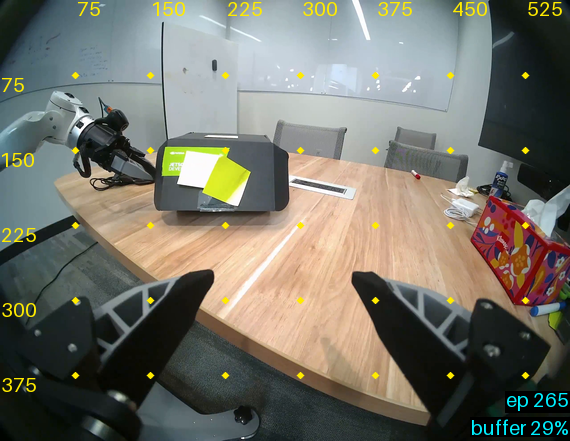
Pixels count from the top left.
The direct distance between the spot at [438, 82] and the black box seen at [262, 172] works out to 2.78 metres.
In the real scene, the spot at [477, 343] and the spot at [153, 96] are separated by 2.90 metres, point to point.
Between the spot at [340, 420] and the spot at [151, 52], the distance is 3.23 metres.
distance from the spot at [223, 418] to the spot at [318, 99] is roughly 3.10 metres
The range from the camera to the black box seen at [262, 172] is 0.45 metres.
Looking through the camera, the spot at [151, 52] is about 1.94 metres away.
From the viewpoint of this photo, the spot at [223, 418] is 0.57 metres away.
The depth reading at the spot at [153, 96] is 2.17 metres.
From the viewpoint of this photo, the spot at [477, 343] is 0.04 metres away.
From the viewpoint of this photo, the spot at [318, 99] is 2.71 metres away.
